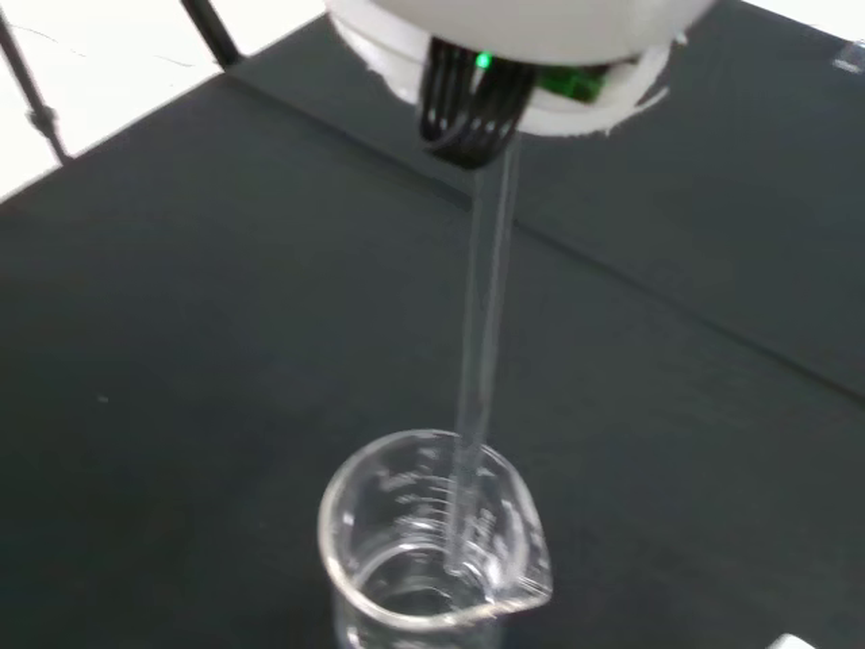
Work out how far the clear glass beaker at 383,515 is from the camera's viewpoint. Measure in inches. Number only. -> 12.0
